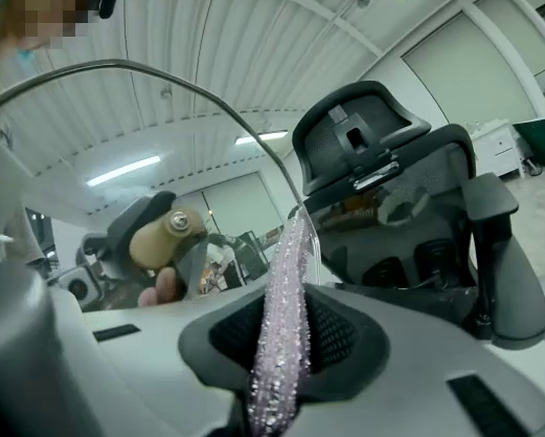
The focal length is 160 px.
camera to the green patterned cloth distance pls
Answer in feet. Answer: Not in the image.
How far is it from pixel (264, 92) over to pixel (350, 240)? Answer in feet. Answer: 8.9
